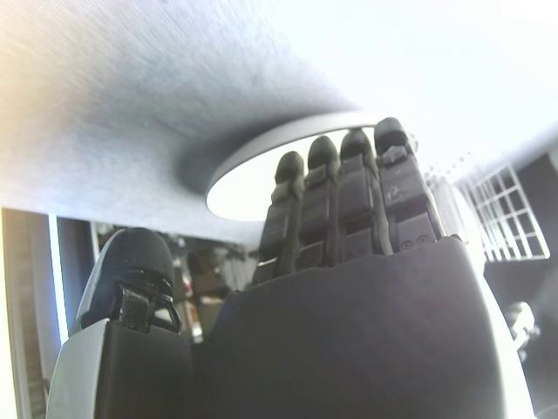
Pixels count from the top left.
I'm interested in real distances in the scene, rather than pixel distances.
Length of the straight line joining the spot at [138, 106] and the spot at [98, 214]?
roughly 6.7 inches
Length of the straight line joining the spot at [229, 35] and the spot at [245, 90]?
roughly 1.4 inches
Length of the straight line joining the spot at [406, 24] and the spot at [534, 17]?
roughly 3.7 inches
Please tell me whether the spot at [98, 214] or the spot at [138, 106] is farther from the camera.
the spot at [98, 214]
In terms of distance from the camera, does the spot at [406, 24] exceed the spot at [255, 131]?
no
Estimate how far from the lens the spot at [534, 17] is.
roughly 6.8 inches
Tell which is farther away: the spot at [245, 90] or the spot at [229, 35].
the spot at [245, 90]
